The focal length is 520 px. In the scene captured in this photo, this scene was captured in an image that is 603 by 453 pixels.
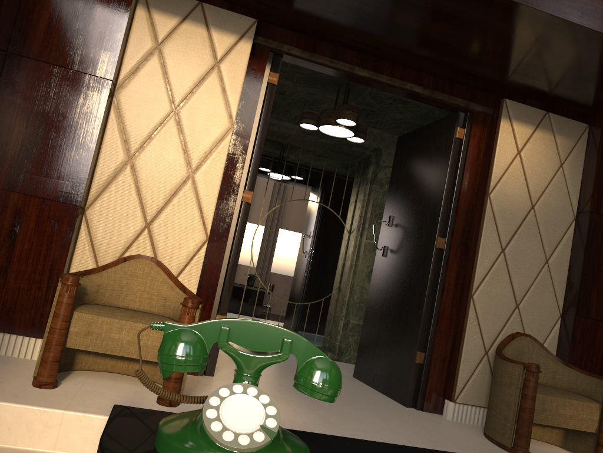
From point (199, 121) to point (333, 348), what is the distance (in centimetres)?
260

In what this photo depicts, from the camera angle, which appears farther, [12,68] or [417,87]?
[417,87]

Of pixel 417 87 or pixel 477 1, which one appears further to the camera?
pixel 417 87

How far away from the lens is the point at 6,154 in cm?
232

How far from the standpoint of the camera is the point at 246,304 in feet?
14.9

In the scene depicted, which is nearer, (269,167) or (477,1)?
(477,1)

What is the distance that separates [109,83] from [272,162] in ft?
7.62

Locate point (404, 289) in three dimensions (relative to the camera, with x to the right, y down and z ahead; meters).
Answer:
(0.65, 0.40, 3.31)

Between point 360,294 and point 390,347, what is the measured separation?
1.17m

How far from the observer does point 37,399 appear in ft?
5.85

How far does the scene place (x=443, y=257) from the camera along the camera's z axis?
10.1 feet

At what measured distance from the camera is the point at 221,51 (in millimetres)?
2674

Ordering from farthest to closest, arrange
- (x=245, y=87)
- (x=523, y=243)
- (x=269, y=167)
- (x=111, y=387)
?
(x=269, y=167), (x=523, y=243), (x=245, y=87), (x=111, y=387)

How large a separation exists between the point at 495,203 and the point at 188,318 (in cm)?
189

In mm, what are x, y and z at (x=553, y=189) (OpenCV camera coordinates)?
(1494, -222, 3099)

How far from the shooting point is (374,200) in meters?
4.54

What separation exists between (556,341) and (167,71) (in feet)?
8.63

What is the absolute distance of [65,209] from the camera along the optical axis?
2367 millimetres

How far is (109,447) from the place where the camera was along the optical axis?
0.47 metres

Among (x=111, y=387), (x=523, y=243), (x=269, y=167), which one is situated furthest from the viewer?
(x=269, y=167)

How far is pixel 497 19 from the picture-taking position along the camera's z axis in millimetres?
2399

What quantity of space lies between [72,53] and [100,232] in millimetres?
835

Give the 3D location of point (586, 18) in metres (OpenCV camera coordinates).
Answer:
(1.27, -0.92, 2.33)
